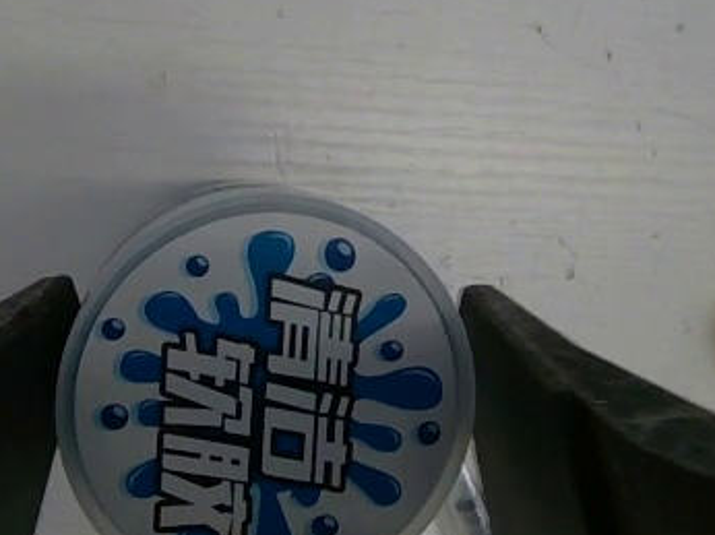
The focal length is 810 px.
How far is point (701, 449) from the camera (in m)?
0.073
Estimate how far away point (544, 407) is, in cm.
9.8
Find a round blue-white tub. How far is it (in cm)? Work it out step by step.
Position in the image: (259, 399)
Endpoints: (71, 335), (457, 464)
Size in pixels = sqrt((457 - 71)^2 + (464 - 335)^2) = 407 px
Real size ≈ 6.2 cm
Distance = focal length * real size / size in pixels = 810 * 6.2 / 407 = 12.3 cm
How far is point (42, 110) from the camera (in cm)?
18.2
